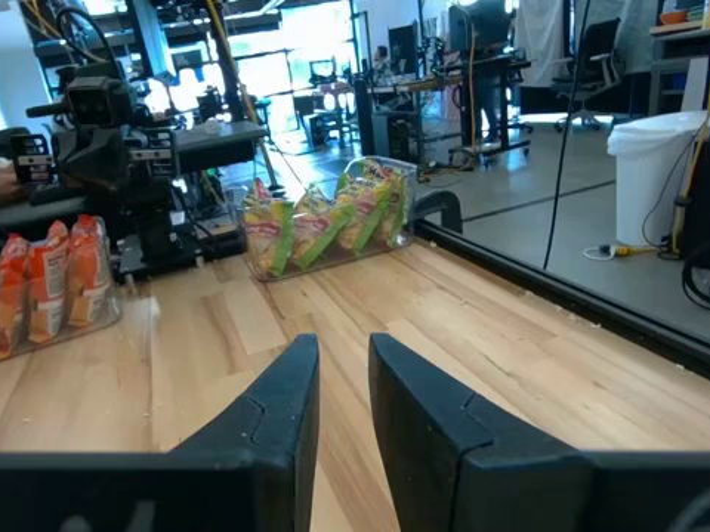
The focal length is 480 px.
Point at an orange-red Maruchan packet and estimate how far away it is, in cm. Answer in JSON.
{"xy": [2, 325], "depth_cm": 54.3}
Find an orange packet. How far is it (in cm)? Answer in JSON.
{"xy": [48, 251], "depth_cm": 55.5}
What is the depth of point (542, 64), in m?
4.29
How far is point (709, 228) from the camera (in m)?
2.10
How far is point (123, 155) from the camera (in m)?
0.53
